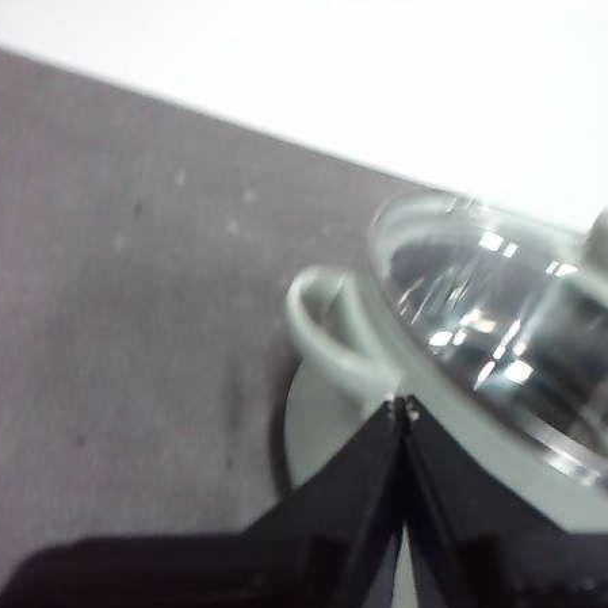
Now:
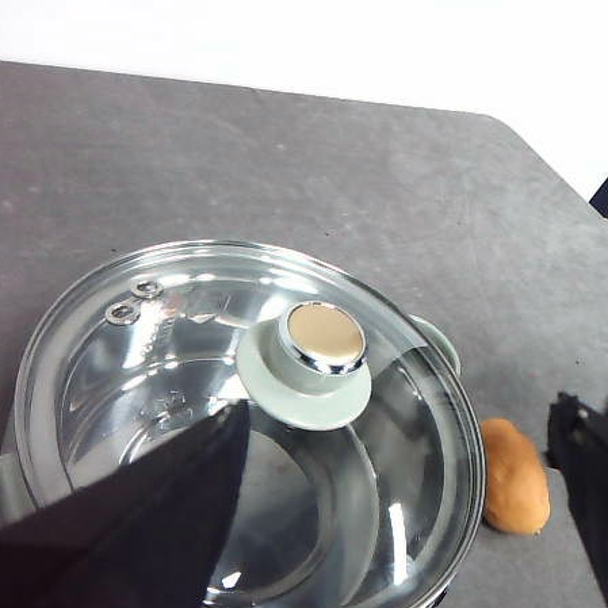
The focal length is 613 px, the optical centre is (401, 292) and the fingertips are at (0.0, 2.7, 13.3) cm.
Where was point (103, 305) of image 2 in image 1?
[434, 209]
